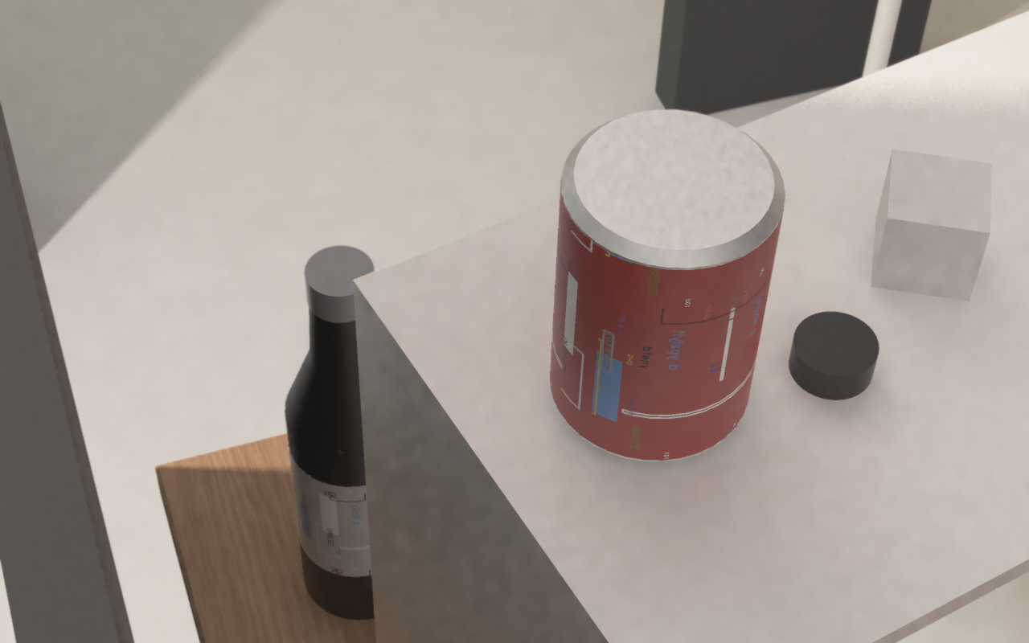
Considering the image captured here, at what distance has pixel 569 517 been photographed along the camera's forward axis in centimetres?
65.5

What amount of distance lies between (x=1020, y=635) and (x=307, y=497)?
0.37m

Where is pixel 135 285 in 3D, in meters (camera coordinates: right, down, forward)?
(-0.478, -0.045, 2.350)

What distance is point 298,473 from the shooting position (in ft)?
2.89

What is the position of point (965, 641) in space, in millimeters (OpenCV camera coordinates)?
(228, 162, 942)

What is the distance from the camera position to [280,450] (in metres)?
1.02

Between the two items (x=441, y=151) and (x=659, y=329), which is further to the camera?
(x=441, y=151)

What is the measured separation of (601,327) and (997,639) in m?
0.42

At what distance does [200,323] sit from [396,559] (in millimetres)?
1522

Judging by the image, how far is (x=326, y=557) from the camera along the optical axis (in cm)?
91.7

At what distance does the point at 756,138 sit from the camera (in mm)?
786

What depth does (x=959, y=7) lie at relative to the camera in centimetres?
274.9

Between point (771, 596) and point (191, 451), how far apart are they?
1.61 meters

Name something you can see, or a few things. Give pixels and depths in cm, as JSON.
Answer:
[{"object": "cap", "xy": [833, 355], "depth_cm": 68.9}, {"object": "can", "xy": [662, 281], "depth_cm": 59.6}]

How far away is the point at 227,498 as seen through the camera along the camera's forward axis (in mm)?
1003

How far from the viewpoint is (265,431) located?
2.20 metres

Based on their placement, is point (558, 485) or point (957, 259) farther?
point (957, 259)

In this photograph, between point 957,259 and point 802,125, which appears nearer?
point 957,259
